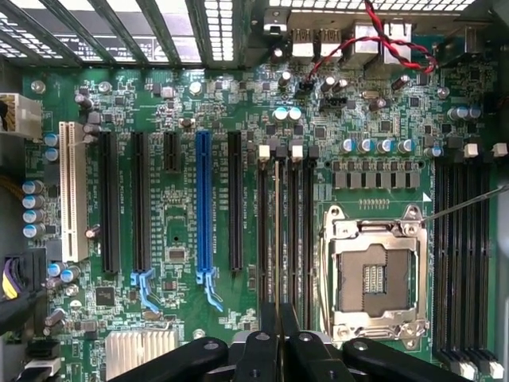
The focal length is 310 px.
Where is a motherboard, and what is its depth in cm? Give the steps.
Pixel: (195, 196)
Edge pixels: (27, 224), (496, 219)
Apparent span = √((496 - 27)² + (224 - 219)²) = 469 px
True span ≈ 32.1 cm
Depth = focal length · true span / apparent span = 310 · 32.1 / 469 = 21.2 cm
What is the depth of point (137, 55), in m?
0.188
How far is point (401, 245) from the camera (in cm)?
21.5
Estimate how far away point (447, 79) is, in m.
0.219
